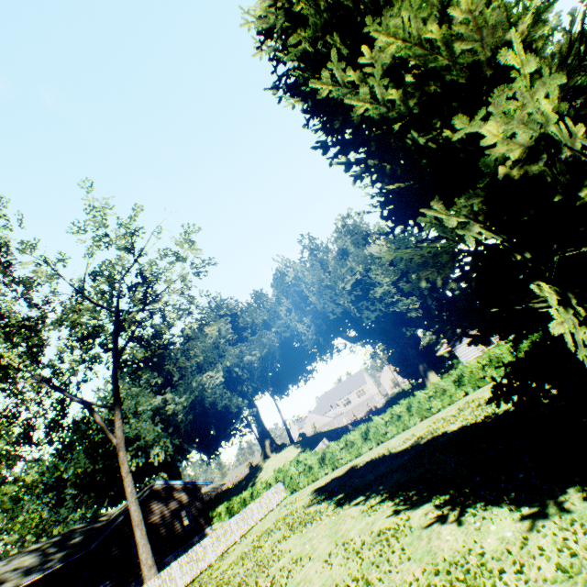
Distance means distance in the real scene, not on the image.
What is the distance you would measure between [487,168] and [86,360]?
2654 cm

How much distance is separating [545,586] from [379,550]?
4567mm

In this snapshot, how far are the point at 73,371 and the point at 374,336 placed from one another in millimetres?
29026

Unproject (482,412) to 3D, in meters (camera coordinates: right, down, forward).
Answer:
(9.40, 5.90, 14.57)

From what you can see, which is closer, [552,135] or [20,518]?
[552,135]

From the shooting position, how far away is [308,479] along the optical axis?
25266 millimetres

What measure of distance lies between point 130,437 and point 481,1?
1626 inches

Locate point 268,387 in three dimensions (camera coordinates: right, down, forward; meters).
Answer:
(-4.66, 17.38, 54.25)

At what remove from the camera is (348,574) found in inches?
283

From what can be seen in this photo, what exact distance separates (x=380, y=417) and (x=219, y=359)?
90.9ft

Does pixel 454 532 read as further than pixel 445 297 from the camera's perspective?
No

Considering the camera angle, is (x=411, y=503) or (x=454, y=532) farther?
(x=411, y=503)

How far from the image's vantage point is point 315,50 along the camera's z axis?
9617 mm

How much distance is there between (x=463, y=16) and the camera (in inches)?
237

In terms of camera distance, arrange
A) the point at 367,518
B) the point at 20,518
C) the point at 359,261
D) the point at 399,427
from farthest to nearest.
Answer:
the point at 20,518 > the point at 359,261 > the point at 399,427 > the point at 367,518

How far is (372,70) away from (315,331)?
29.5 metres

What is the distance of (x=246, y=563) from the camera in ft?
43.6

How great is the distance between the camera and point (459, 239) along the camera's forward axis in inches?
255

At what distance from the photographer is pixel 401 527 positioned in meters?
8.02

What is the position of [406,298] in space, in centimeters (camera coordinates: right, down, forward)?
(1366, 61, 3541)

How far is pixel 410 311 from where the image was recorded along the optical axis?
102 feet

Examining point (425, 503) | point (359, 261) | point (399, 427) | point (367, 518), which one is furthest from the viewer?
point (359, 261)

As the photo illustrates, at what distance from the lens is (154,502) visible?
85.4 ft
